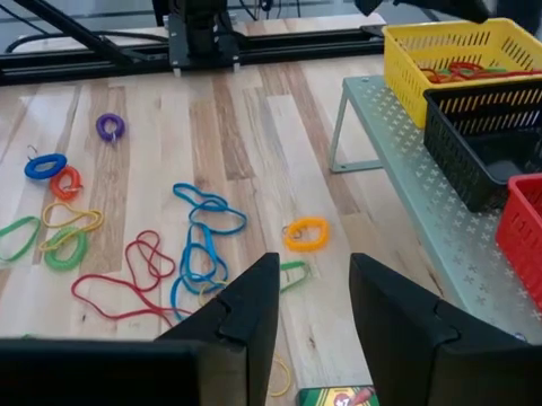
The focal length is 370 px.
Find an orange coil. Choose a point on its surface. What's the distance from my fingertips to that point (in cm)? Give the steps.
Where the fingertips would meet: pixel (317, 268), depth ≈ 10.9 cm
Orange coil: pixel (66, 193), depth ≈ 47.2 cm
Ahead = object depth − fingertip depth = 47.2 − 10.9 = 36.3 cm
Right of the fingertips ≈ -29.0 cm
Down from the fingertips ≈ -3.6 cm
Straight-line distance = √(ahead² + right² + down²) = √(36.3² + (-29.0)² + (-3.6)²) = 46.6 cm
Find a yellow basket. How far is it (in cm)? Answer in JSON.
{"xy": [491, 44], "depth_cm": 41.1}
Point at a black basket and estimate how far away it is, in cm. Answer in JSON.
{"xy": [524, 128], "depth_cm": 36.3}
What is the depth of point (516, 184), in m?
0.244
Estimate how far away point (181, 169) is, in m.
0.512
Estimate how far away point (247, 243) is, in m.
0.438
